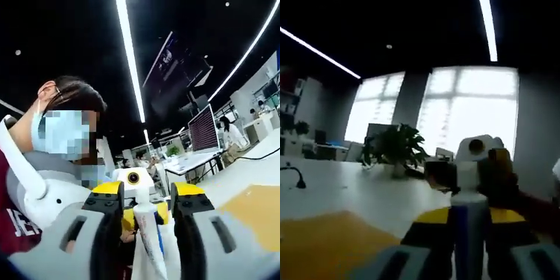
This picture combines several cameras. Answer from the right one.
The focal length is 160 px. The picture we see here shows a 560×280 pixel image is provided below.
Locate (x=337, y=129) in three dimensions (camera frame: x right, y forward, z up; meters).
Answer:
(-2.701, 4.505, 0.337)

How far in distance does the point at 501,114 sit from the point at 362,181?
2.494 m

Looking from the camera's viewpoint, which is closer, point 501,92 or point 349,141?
point 501,92

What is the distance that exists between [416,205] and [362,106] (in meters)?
4.307

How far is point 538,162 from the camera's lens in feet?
6.285

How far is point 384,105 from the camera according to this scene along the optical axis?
378.5 cm

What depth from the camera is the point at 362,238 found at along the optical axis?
220 mm

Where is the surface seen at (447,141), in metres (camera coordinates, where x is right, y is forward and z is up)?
(0.514, 2.848, -0.034)

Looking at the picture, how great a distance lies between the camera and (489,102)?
2581 mm

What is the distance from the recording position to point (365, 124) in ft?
13.223

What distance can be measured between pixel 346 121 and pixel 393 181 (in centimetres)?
424.3

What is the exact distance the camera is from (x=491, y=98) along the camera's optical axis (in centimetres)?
257.4

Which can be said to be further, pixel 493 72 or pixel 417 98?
pixel 417 98

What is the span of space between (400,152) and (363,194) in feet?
1.837

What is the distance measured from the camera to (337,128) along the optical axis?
4508 mm

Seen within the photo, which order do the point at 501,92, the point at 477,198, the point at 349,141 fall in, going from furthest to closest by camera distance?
the point at 349,141 > the point at 501,92 > the point at 477,198

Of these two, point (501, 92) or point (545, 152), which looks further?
point (501, 92)

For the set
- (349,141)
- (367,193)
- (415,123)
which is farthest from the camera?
(349,141)

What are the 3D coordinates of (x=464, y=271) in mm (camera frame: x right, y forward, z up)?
(25, 84, -100)

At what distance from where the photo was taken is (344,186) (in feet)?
1.914

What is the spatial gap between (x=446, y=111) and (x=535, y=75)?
6.280ft

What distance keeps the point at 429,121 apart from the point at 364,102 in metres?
2.260

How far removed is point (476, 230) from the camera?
85mm
